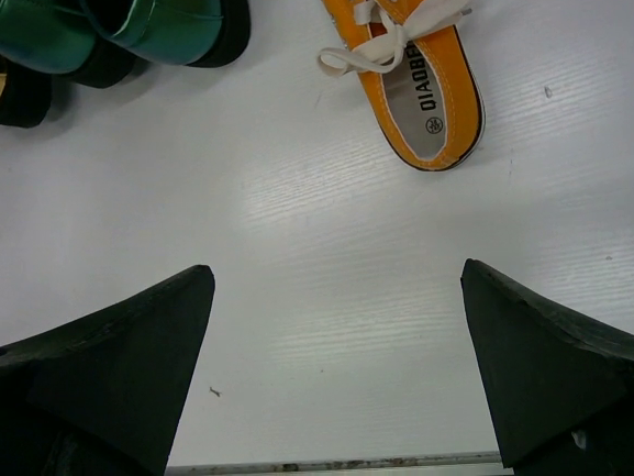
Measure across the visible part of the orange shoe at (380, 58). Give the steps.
Physical size ≈ 9.1 cm
Edges: (317, 60), (464, 57)
Size in the image = √((464 - 317)² + (60 - 57)²) = 147 px
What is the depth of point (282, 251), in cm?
36.0
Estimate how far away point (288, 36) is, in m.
0.338
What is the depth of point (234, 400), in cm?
39.5
